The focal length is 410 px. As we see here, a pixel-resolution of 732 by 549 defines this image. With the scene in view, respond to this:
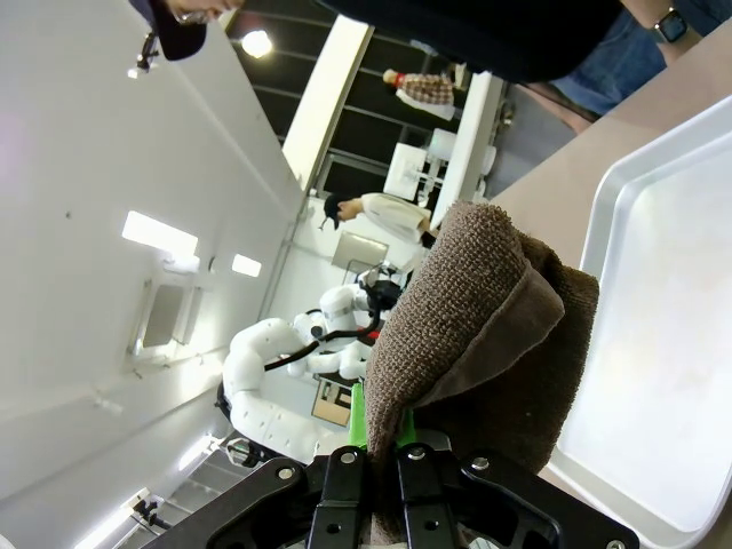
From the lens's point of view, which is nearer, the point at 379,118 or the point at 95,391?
the point at 95,391

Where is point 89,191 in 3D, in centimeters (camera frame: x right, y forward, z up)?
(-147.3, 185.1, 48.7)

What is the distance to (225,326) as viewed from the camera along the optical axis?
4495mm

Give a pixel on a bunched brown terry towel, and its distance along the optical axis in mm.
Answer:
(480,310), 111 mm

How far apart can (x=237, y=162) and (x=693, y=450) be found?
3.861 metres

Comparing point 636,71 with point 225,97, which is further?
point 225,97

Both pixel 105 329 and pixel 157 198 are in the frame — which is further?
pixel 157 198

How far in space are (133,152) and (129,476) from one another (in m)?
2.587

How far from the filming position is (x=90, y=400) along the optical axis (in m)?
2.238

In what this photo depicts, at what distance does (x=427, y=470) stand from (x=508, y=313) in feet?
0.157

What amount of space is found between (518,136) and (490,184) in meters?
0.676

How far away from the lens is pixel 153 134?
88.72 inches

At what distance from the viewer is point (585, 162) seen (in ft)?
1.878

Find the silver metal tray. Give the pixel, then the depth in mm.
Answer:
(675, 297), 301 mm

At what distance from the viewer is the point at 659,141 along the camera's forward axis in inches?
13.31

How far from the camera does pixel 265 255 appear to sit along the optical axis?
5.185 meters

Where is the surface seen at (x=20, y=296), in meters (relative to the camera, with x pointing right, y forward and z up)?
(-1.640, 1.492, -0.065)

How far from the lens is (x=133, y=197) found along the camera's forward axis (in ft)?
7.445

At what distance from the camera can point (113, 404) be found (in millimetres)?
2534
